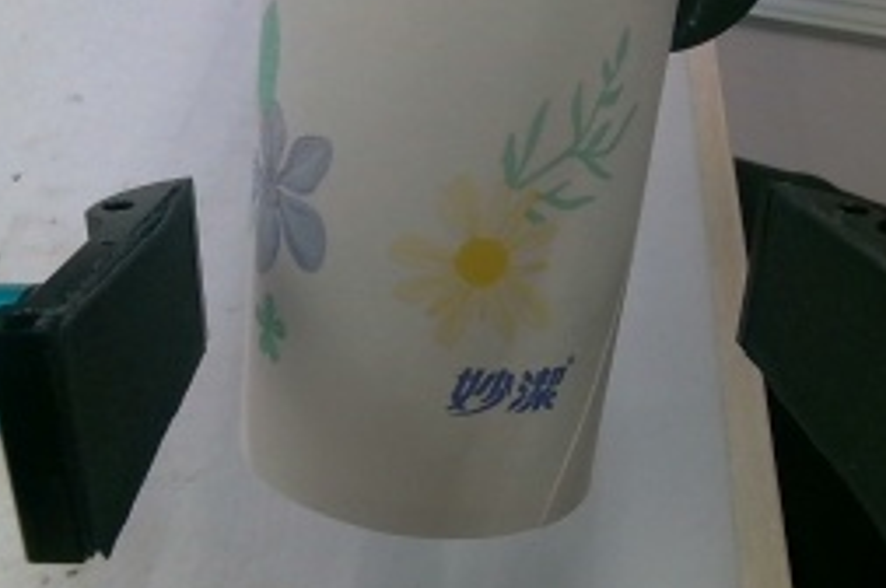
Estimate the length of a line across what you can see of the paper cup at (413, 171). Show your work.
Real size ≈ 4.9 cm
Endpoints: (256, 169), (641, 175)
Size in the image = √((641 − 256)² + (175 − 169)²) = 385 px
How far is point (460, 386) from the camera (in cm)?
9.3
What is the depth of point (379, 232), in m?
0.09
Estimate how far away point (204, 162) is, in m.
0.23
